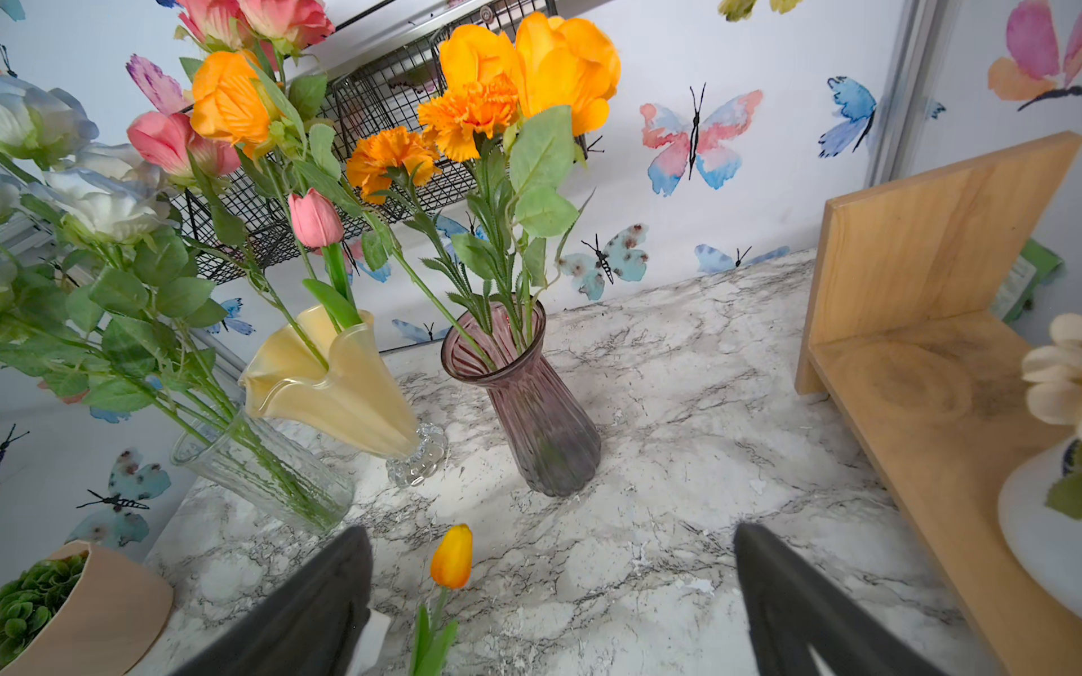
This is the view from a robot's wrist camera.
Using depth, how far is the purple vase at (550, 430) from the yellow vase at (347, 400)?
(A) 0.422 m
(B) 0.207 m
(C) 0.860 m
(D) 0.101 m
(B) 0.207 m
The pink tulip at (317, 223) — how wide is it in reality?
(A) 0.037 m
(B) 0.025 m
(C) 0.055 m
(A) 0.037 m
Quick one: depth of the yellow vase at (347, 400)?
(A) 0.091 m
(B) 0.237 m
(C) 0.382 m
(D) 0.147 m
(C) 0.382 m
